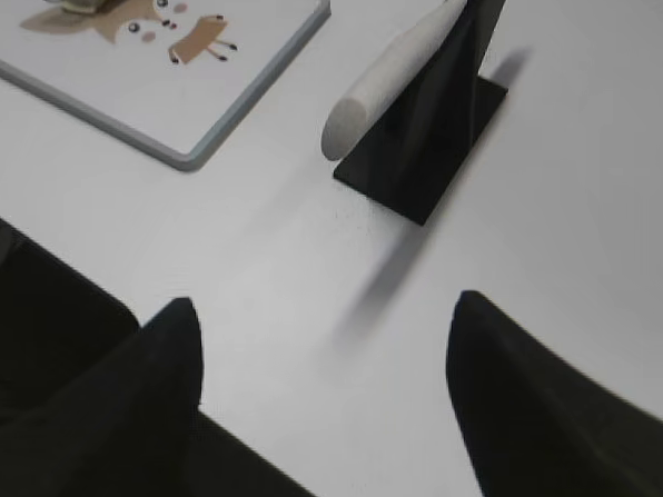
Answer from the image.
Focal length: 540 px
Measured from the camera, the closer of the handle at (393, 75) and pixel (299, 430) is the handle at (393, 75).
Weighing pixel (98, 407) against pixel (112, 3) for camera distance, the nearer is pixel (98, 407).
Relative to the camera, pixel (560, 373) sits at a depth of 87 mm.
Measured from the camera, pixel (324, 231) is 385 mm away.
